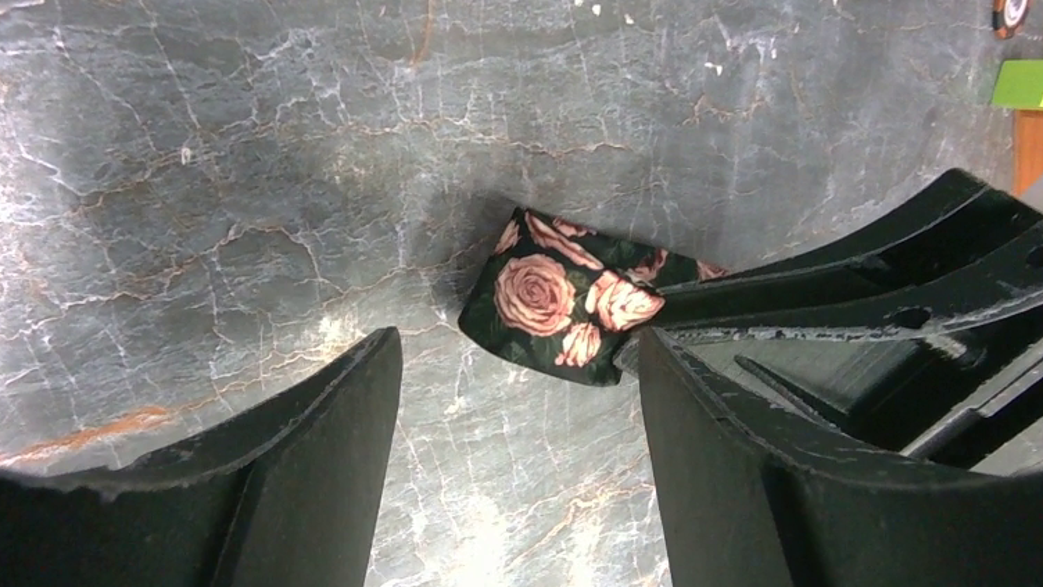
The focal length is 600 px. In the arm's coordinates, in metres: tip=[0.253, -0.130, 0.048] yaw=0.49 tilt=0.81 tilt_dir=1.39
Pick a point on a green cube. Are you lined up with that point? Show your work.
Green cube: at (1029, 86)
Spot straight below the gripper: (462, 308)
Offset right in the image ≈ 0.352 m
Offset up in the image ≈ 0.063 m
Image right, in the arm's axes = (cos(yaw), sin(yaw)) = (cos(0.49), sin(0.49)) = (0.882, 0.471)
Image up, in the arm's axes = (-sin(yaw), cos(yaw)) = (-0.471, 0.882)
Move = offset right · image right + offset up · image up = 0.352 · (0.882, 0.471) + 0.063 · (-0.471, 0.882) = (0.281, 0.221) m
New position = tip + move = (0.253, -0.130) + (0.281, 0.221) = (0.534, 0.091) m
Distance to move = √(0.281² + 0.221²) = 0.357 m
Lined up (within 0.02 m)? 0.357 ≥ 0.02, so no
